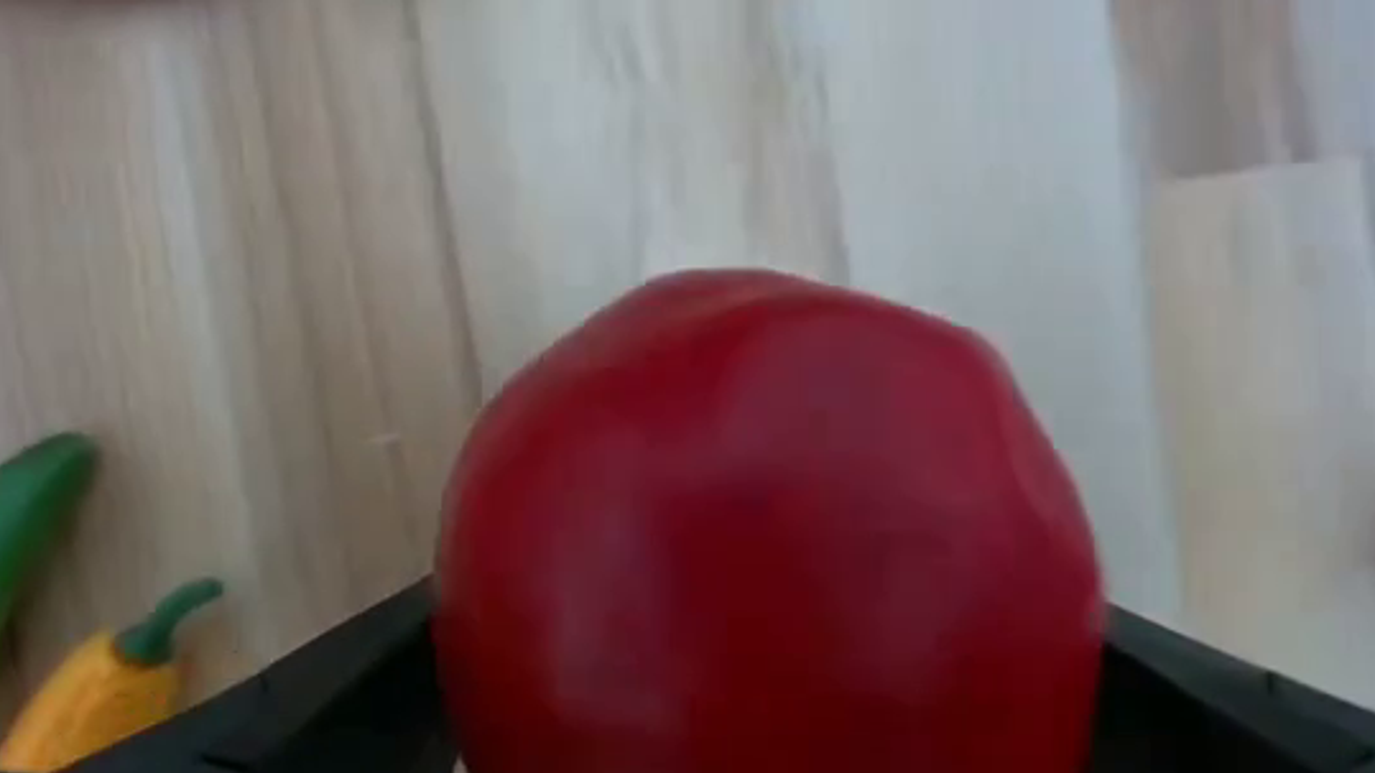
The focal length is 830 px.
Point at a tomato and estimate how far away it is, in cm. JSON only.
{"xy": [774, 611], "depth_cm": 6.5}
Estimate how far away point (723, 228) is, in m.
0.117
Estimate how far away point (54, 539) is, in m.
0.109
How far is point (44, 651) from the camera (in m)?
0.110
